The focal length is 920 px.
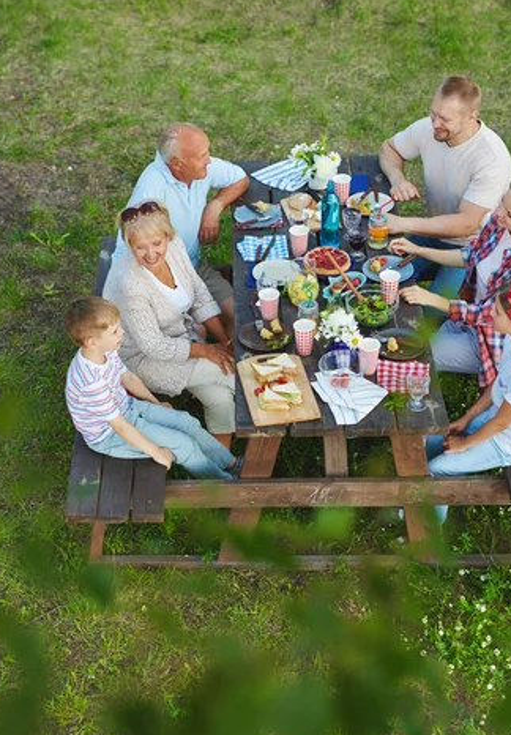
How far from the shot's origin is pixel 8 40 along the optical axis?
27.6 feet

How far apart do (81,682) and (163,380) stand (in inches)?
55.1

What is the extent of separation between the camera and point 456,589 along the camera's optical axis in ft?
13.7

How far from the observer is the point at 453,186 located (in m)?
5.00

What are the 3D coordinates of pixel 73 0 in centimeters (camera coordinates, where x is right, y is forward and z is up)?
(-180, 896, 362)

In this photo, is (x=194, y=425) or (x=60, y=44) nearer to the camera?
(x=194, y=425)

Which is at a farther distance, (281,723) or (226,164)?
(226,164)

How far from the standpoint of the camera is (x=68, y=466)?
4.76 meters

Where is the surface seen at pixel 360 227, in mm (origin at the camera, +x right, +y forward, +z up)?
(545, 4766, 725)

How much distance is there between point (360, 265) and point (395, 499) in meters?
1.23

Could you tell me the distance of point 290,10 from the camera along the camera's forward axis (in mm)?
8706

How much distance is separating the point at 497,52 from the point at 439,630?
567cm

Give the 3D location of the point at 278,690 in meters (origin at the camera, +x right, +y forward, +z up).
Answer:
(0.06, 2.45, -0.85)

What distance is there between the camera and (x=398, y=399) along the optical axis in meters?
3.87

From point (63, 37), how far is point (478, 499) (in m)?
6.37

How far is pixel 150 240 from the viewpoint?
13.7 ft

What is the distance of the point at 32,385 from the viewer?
5.28 metres

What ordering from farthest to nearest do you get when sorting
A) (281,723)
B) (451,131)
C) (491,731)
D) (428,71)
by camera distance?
(428,71)
(451,131)
(491,731)
(281,723)

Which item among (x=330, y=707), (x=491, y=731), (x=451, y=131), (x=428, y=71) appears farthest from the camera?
(x=428, y=71)

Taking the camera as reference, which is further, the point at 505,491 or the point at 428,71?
the point at 428,71

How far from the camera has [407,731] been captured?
135 inches

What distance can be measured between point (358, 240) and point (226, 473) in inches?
53.0

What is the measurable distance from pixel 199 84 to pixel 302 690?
647 cm
